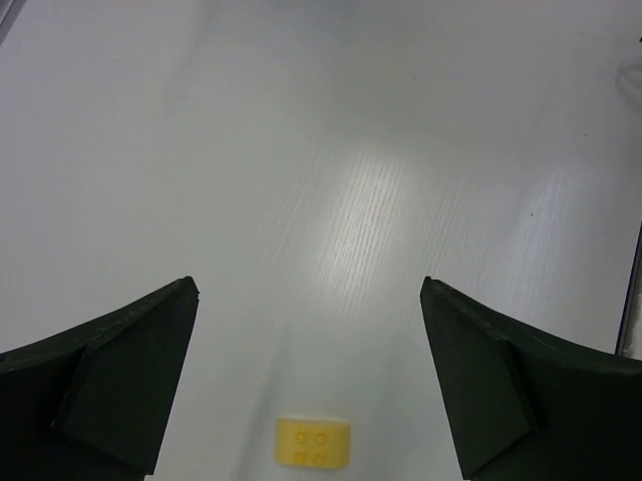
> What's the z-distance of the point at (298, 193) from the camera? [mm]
Maybe 381 mm.
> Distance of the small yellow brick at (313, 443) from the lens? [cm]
About 31.5 cm.
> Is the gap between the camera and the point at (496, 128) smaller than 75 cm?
yes
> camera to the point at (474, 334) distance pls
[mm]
It's 98 mm away.
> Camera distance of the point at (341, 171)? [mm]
383 mm or so.
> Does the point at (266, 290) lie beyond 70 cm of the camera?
no
